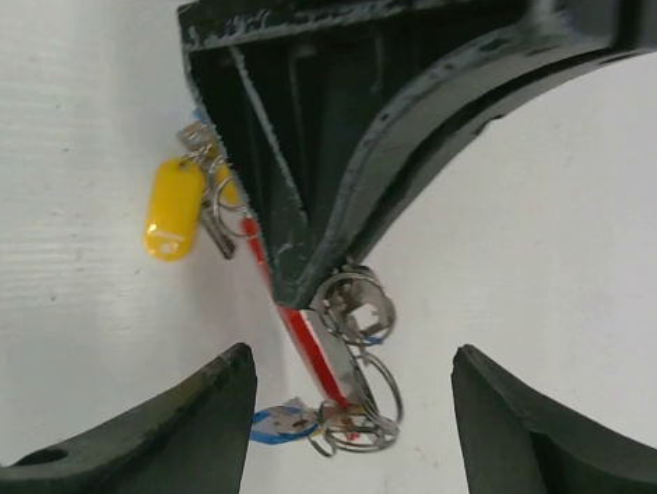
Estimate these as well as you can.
Verify: width of the yellow-capped key at pixel (176, 199) > 5 cm? -> Nope.
How long is it, the yellow-capped key at pixel (176, 199)? -> 4.7 cm.
Where along the depth axis is the yellow-capped key at pixel (176, 199), counting from the camera? -> 24.5 cm.
